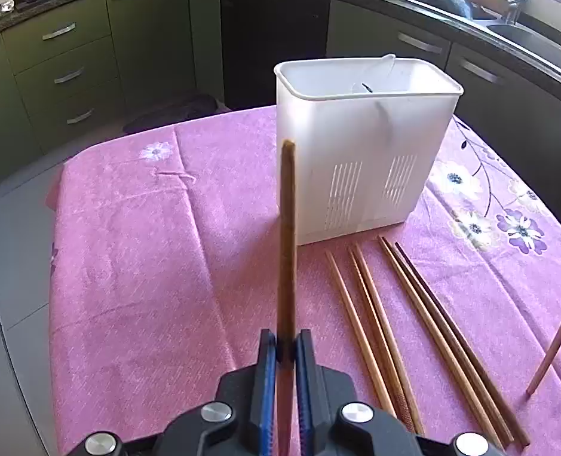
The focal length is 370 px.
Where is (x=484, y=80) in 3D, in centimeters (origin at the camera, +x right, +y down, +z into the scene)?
(47.2, -35.1, 71.3)

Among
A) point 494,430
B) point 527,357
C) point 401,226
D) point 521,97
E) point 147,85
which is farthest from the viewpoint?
point 147,85

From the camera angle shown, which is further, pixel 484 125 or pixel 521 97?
pixel 484 125

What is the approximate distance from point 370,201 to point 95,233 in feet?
0.911

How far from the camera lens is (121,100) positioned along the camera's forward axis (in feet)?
5.358

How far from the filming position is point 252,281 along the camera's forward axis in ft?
1.056

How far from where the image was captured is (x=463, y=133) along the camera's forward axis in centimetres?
50.8

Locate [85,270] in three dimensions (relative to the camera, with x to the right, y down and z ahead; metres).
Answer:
(-0.191, 0.039, 0.322)

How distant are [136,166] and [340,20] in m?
0.837

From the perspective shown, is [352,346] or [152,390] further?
[352,346]

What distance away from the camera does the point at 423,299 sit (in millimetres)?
311

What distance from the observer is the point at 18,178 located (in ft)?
4.785

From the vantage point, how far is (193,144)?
1.497ft

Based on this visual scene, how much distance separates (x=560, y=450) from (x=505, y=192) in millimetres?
327

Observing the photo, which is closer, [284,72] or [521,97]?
[284,72]

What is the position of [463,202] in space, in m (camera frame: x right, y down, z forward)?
(0.218, -0.033, 0.402)

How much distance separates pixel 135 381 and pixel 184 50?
180.5 cm

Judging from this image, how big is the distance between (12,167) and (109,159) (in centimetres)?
144.2

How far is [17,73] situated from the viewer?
45.73 inches

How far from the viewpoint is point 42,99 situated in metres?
1.325

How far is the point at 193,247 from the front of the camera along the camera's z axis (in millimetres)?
345

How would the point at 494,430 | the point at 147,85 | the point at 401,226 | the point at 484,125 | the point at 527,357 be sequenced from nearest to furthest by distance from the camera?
the point at 494,430 < the point at 527,357 < the point at 401,226 < the point at 484,125 < the point at 147,85

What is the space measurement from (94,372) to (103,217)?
178 millimetres
